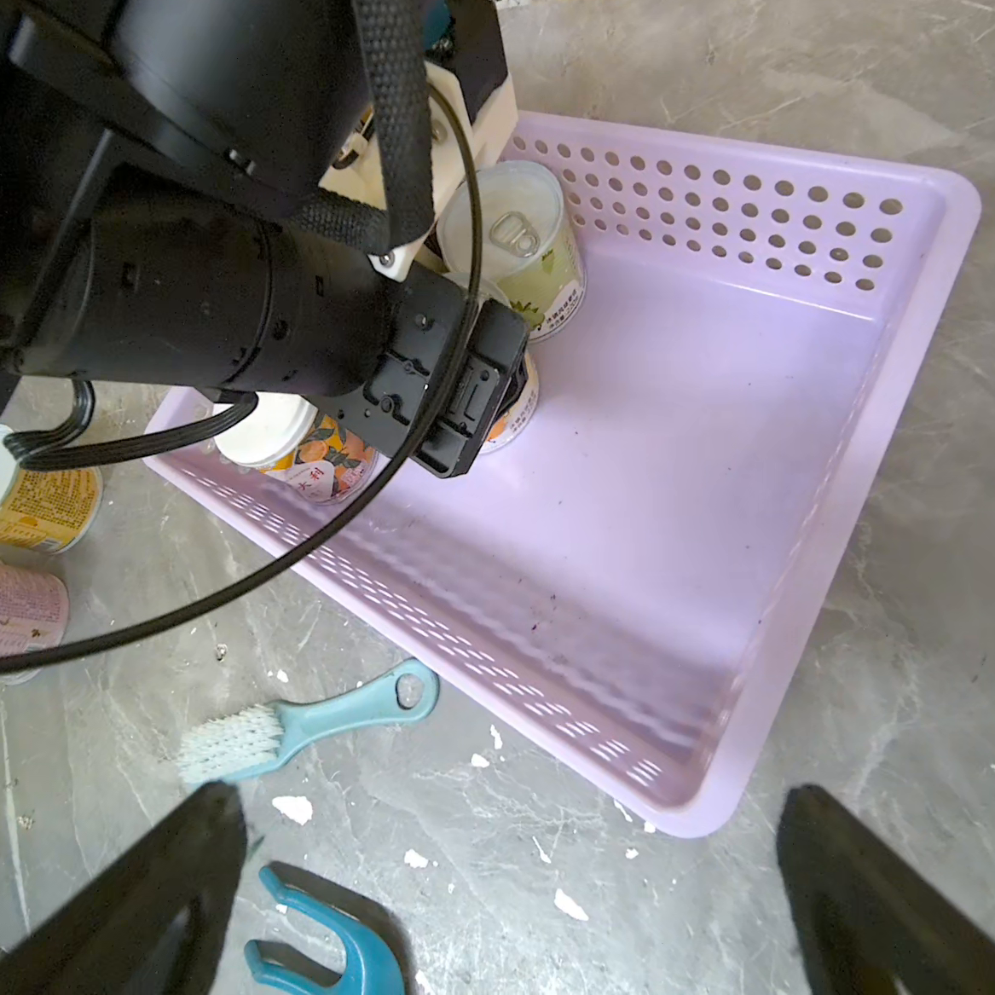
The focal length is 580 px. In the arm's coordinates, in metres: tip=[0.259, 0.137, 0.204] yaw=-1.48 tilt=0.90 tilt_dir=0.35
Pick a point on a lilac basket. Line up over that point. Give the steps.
Lilac basket: pixel (604, 581)
Going straight down, the gripper lands at: (604, 781)
Gap right in the picture ≈ -0.006 m
Gap up in the picture ≈ 0.085 m
Picture right, in the arm's axes = (cos(yaw), sin(yaw)) = (cos(-1.48), sin(-1.48)) = (0.091, -0.996)
Picture up, in the arm's axes = (-sin(yaw), cos(yaw)) = (0.996, 0.091)
Move = gap right × picture right + gap up × picture up = -0.006 × (0.091, -0.996) + 0.085 × (0.996, 0.091) = (0.084, 0.014) m
Target = tip + move = (0.259, 0.137) + (0.084, 0.014) = (0.343, 0.151) m
Length of the move = √(0.084² + 0.014²) = 0.085 m
Lined up already (within 0.02 m)? 0.085 ≥ 0.02, so no
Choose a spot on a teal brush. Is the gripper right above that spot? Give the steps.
Teal brush: pixel (246, 744)
Going straight down, the gripper lands at: (604, 781)
Gap right in the picture ≈ -0.209 m
Gap up in the picture ≈ 0.010 m
Picture right, in the arm's axes = (cos(yaw), sin(yaw)) = (cos(-1.48), sin(-1.48)) = (0.091, -0.996)
Picture up, in the arm's axes = (-sin(yaw), cos(yaw)) = (0.996, 0.091)
Move = gap right × picture right + gap up × picture up = -0.209 × (0.091, -0.996) + 0.010 × (0.996, 0.091) = (-0.009, 0.209) m
Target = tip + move = (0.259, 0.137) + (-0.009, 0.209) = (0.250, 0.346) m
Length of the move = √((-0.009)² + 0.209²) = 0.209 m
Lined up (within 0.02 m)? 0.209 ≥ 0.02, so no
